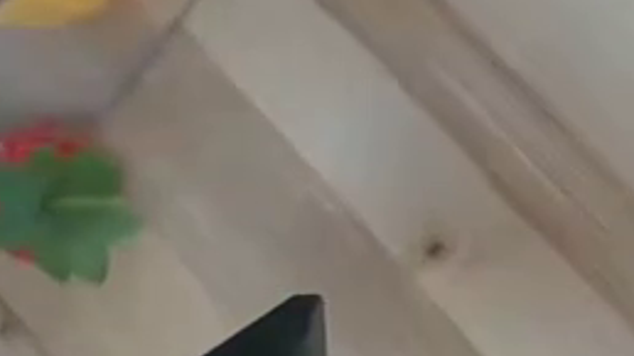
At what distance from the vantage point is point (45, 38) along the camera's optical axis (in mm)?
229

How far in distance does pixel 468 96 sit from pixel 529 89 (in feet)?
0.05

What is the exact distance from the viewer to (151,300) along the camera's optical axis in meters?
0.23

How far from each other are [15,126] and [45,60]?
20 millimetres

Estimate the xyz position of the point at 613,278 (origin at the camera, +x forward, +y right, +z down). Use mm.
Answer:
(200, 78, 26)

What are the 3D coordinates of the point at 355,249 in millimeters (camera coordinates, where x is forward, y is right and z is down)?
(214, 11, 19)

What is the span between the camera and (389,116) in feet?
0.69

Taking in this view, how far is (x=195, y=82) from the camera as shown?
0.22 m

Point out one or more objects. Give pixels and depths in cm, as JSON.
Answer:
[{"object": "strawberry", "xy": [55, 197], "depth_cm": 20.3}]

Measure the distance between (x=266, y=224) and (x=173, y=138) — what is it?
0.03 meters

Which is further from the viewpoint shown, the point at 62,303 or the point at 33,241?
the point at 62,303

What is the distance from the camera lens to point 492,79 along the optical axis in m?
0.20

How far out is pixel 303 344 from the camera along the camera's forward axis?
9.1cm

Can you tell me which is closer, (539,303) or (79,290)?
(539,303)

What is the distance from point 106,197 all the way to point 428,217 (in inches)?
3.24

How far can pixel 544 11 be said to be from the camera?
0.20 meters

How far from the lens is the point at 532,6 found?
0.20 m
